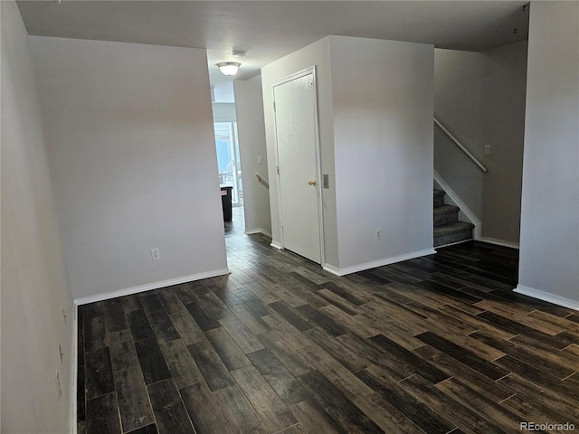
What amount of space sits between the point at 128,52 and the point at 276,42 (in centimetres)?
139

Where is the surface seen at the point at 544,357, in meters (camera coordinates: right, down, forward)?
(1.57, 0.87, 2.35)

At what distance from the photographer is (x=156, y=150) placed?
375 centimetres

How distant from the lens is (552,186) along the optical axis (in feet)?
9.75

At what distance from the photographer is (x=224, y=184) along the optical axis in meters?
9.88

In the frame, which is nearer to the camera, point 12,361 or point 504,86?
point 12,361

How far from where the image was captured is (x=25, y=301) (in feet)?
4.46

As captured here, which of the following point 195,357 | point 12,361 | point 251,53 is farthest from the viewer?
point 251,53

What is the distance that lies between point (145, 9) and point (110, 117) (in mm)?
1205

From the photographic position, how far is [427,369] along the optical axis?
229 cm

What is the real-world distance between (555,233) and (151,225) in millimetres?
3576

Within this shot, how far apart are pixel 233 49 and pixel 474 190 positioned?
3526 millimetres

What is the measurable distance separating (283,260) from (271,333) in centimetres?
183

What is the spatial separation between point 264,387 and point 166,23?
2747 mm

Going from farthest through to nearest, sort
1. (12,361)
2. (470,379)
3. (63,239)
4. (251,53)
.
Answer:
1. (251,53)
2. (63,239)
3. (470,379)
4. (12,361)

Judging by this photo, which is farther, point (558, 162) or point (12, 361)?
point (558, 162)

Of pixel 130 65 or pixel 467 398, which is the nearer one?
pixel 467 398

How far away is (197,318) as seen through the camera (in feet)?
10.5

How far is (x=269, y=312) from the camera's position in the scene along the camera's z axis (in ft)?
10.6

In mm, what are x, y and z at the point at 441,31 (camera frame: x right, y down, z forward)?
(1460, -1791, 3664)

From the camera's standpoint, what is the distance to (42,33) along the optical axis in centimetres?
307

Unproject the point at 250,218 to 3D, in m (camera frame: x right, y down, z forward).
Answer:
(-0.65, 0.02, 6.24)

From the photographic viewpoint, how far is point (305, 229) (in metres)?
4.58
